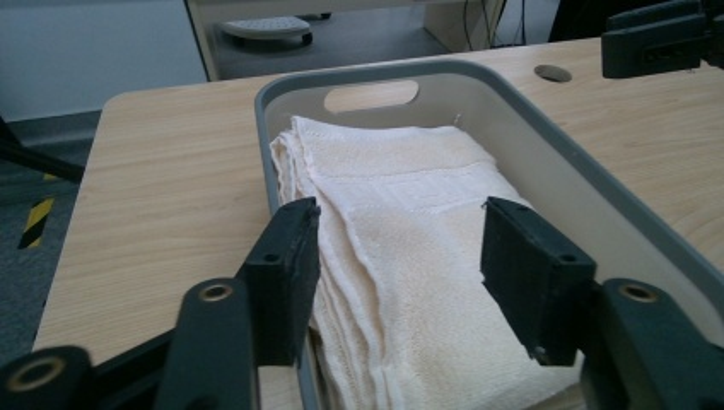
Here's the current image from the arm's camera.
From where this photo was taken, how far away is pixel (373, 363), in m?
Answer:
0.2 metres
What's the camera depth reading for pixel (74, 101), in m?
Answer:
1.2 metres
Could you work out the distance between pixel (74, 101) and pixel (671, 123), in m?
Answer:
1.6 metres
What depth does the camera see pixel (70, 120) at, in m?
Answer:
1.3 metres
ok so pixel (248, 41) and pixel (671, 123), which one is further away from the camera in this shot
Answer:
pixel (248, 41)
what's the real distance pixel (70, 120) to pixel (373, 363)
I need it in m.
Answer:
1.6 metres
